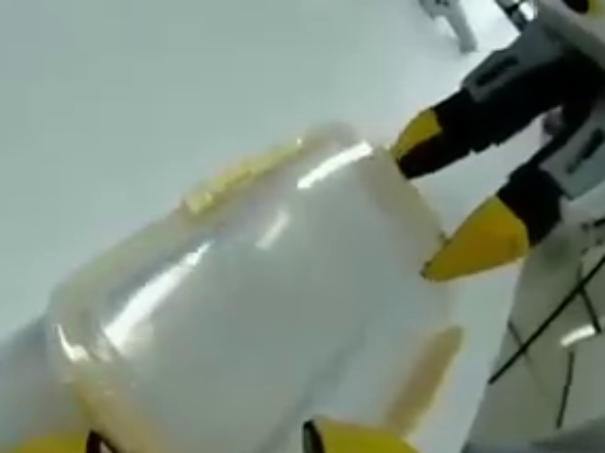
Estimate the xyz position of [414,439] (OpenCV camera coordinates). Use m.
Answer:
(0.078, 0.136, 0.262)

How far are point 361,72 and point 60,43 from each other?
0.284 m

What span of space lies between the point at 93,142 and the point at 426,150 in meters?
0.175

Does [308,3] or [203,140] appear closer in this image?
[203,140]

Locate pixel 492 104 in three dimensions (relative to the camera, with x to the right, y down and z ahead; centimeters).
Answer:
(10.3, -6.2, 21.6)

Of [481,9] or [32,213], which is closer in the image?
[32,213]

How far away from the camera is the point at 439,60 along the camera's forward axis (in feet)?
1.961

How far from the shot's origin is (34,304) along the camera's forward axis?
157 millimetres

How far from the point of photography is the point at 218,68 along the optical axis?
11.41 inches

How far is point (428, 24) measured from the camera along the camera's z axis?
0.667 m

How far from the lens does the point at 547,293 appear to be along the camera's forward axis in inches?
101.87

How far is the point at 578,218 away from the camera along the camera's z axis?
0.171 meters

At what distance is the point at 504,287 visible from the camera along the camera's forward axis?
16.66 inches

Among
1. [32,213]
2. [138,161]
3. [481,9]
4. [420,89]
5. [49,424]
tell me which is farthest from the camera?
[481,9]

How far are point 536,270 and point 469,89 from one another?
2.807 m

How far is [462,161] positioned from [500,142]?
256mm

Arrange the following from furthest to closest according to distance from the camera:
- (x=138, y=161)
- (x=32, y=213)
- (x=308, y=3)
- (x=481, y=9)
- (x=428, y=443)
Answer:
(x=481, y=9), (x=308, y=3), (x=428, y=443), (x=138, y=161), (x=32, y=213)

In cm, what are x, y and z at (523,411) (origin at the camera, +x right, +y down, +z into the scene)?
(119.6, 93.4, 198.3)

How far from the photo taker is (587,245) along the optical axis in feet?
11.913

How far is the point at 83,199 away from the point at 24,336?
7.2 cm

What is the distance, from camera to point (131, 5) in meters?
0.267

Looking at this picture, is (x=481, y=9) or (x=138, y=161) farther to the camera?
(x=481, y=9)

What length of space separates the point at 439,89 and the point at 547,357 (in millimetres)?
2447
